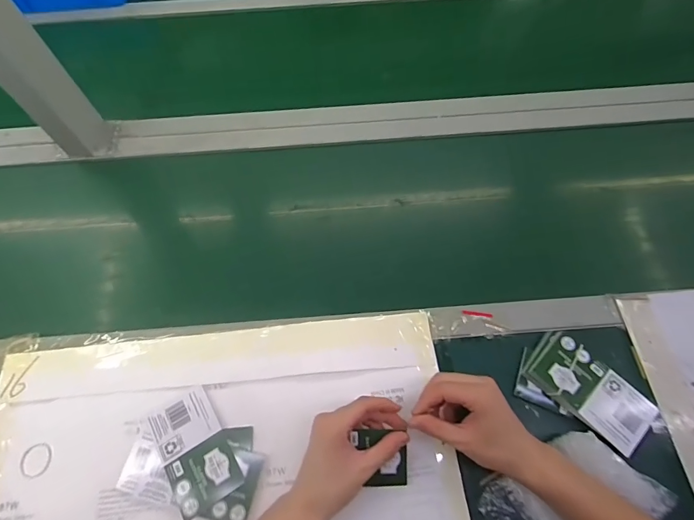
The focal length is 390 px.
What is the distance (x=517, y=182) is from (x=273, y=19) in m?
1.303

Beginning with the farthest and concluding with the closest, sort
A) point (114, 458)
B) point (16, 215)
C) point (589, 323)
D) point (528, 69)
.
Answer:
point (16, 215), point (528, 69), point (589, 323), point (114, 458)

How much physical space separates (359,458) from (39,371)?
418 mm

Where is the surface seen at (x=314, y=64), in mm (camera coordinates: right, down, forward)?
(-60, -361, 714)

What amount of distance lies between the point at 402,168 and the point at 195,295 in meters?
1.136

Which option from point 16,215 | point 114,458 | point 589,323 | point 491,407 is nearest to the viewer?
point 491,407

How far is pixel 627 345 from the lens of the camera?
48.6cm

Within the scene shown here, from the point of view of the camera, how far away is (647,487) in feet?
1.286

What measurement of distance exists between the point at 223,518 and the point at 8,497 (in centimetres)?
24.5

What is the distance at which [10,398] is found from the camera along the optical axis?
47.8cm

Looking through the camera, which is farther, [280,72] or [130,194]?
[130,194]

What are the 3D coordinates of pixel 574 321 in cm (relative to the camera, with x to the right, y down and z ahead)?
(30.4, 8.2, 51.6)

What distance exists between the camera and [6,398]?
478 millimetres

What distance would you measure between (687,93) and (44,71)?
1.081 metres

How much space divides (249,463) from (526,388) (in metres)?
0.337

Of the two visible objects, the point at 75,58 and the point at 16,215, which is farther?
the point at 16,215

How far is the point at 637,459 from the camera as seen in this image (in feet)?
1.356

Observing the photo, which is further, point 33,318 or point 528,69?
point 33,318

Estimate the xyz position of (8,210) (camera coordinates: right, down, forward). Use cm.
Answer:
(-117.7, -17.3, 134.5)

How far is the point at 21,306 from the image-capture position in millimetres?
1447

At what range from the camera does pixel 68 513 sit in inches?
16.46

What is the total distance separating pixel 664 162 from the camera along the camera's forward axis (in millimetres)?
1154

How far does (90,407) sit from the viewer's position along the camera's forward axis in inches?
18.45
